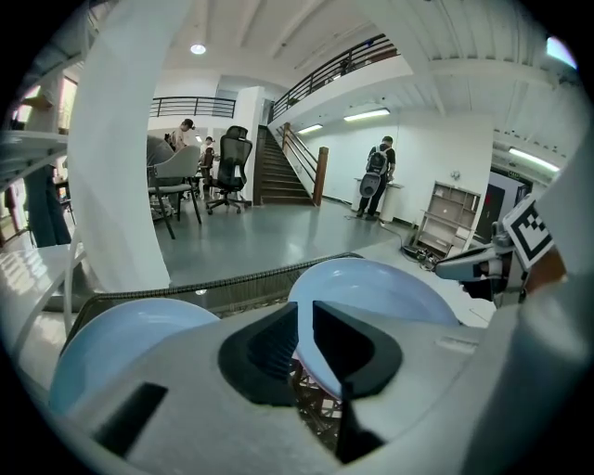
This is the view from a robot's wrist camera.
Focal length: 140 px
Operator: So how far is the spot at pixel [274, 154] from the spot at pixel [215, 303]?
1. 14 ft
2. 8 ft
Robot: 1.
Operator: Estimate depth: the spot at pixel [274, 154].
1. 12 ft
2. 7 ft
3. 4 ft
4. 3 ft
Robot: 1.
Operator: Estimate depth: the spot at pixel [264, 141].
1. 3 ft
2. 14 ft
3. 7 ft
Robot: 3.
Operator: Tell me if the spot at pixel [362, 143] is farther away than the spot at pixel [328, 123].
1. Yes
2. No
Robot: 2.
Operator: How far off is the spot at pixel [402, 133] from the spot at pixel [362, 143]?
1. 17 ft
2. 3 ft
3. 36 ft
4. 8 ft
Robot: 2.
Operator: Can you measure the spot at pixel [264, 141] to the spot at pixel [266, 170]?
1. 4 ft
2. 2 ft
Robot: 1.
